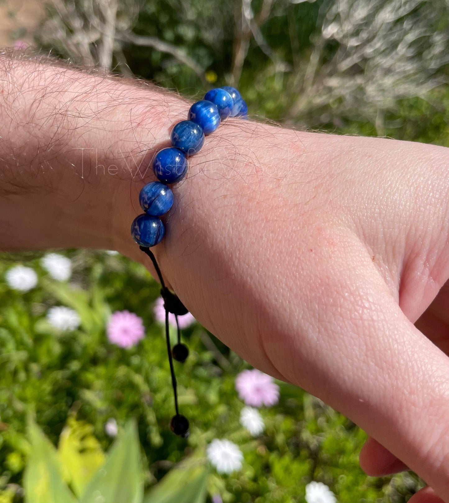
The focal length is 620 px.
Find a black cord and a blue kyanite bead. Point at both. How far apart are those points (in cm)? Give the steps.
Black cord: at (167, 326), depth ≈ 19.3 cm
Blue kyanite bead: at (170, 165), depth ≈ 18.0 cm
Difference in the image plane ≈ 4.8 cm
Depth difference = 19.3 - 18.0 = 1.3 cm
Distance = sqrt(difference in the image plane^2 + depth difference^2) = sqrt(4.8^2 + 1.3^2) = 5.0 cm
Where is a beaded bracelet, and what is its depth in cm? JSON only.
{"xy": [163, 201], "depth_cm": 17.9}
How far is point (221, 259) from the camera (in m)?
0.177
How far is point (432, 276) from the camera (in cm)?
18.5
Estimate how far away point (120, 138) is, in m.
0.192
